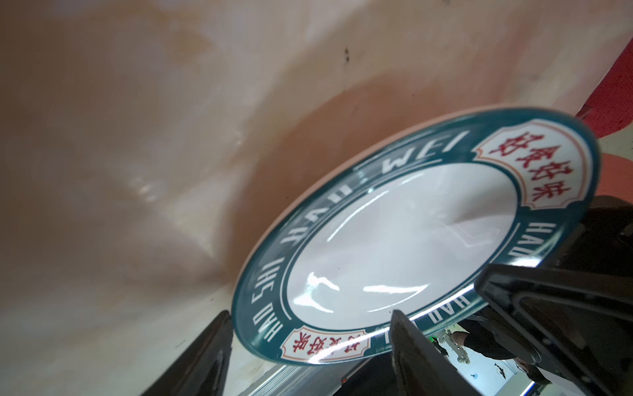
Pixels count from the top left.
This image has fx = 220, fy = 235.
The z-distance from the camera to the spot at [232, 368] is 16.1cm.
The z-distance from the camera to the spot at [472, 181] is 9.9cm.
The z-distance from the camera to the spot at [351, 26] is 6.5cm.
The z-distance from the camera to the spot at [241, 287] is 8.7cm.
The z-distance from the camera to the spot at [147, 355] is 10.3cm.
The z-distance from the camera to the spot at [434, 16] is 7.9cm.
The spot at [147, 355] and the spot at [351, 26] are 15.1cm apart.
